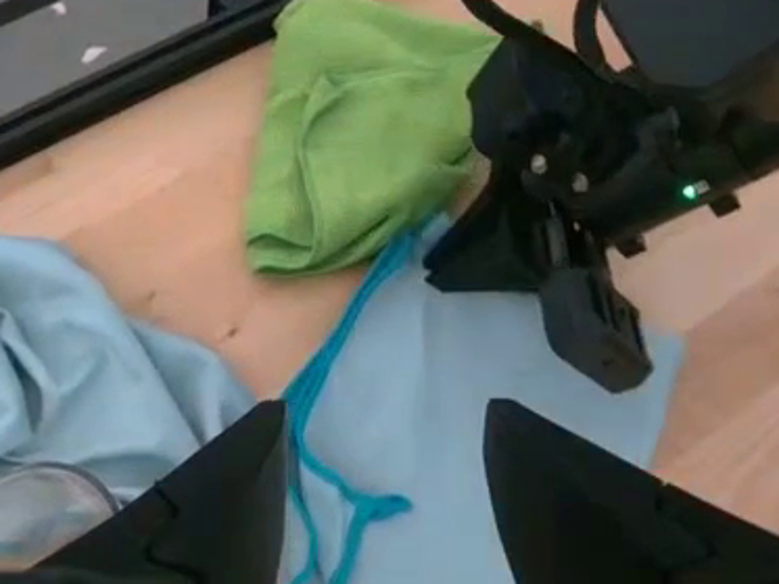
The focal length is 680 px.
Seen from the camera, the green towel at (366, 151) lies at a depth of 38 cm.
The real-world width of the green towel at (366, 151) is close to 12 cm.
